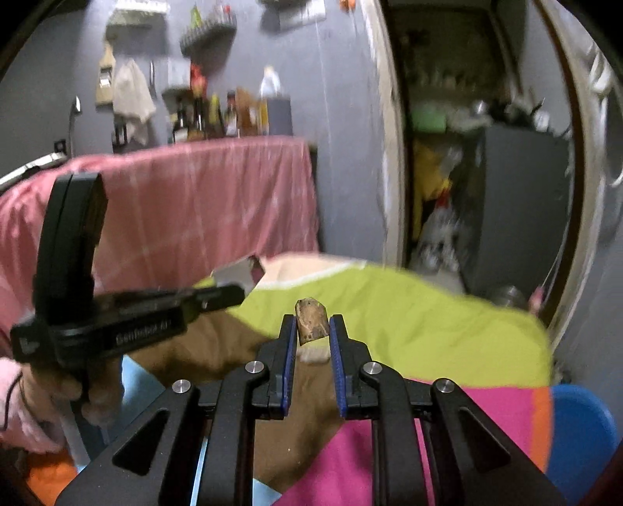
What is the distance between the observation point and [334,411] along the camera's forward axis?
0.167m

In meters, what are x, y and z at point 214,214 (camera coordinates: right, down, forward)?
(-0.163, -0.077, 0.387)

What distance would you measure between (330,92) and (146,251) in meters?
0.637

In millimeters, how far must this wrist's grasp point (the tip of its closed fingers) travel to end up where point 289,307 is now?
186

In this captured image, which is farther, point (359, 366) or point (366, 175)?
point (366, 175)

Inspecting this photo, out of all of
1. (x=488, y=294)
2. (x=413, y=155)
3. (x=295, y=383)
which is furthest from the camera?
(x=413, y=155)

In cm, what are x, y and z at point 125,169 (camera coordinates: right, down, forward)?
(-24.5, -11.9, 23.3)

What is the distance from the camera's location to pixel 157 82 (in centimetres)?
58.5

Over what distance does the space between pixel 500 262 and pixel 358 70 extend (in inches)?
37.42

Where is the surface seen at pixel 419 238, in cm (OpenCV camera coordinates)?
(75.2, -14.2, 149.8)

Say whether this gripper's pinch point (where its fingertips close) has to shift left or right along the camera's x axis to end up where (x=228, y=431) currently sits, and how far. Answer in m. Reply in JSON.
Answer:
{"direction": "left", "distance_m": 0.022}

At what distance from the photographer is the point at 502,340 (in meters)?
0.174

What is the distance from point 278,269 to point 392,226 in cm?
44.8

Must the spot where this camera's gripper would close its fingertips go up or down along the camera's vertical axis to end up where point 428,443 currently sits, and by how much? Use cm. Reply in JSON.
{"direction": "down", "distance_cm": 2.2}

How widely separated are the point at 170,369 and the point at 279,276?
0.681 feet

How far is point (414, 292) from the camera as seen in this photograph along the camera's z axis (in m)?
0.307

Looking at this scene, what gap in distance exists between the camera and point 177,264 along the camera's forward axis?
349 mm

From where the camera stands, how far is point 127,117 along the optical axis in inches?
20.20

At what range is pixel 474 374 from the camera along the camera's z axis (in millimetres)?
162

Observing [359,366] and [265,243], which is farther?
[265,243]

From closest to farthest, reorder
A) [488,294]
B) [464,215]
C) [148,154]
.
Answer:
[148,154] → [488,294] → [464,215]

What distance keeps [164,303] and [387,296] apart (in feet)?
0.890

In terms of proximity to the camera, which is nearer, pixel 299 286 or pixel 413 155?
pixel 299 286

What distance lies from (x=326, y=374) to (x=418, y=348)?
0.098 metres

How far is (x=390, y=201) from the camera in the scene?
2.142 feet

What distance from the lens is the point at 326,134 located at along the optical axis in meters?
0.648

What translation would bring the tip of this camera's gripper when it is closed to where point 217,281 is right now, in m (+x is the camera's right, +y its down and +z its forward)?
(-0.073, -0.019, 0.050)
